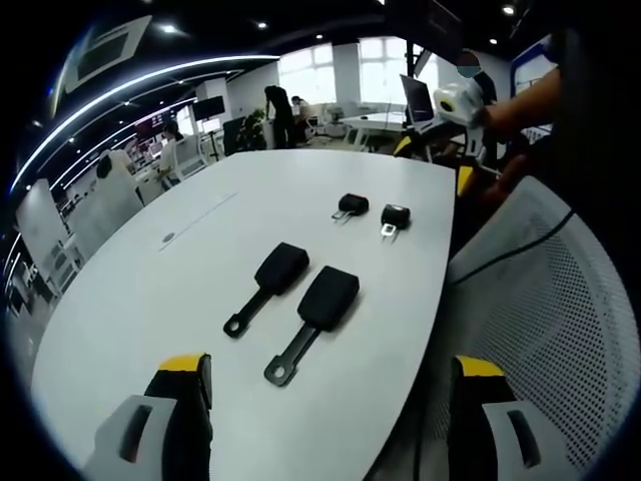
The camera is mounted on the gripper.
Let me know whether point <349, 188> is farther from the camera than 80 centimetres. (Y/N)
N
In this picture, how far from the camera is point <213, 380> in cm? No need to be exact. Spell it out.
nineteen centimetres
Depth check: which is nearer the camera, point <293, 243> or point <368, 431>?
point <368, 431>
Which of the two, point <351, 121> or point <308, 72>, is further from the camera?
point <308, 72>
How far from the camera would you say point <307, 92> is in cm? No need to be exact. Spell it out.
three hundred sixty-five centimetres
Point <307, 92> to point <349, 188>, how far in cm? No need to be exact. Spell it out.
four hundred sixty-six centimetres
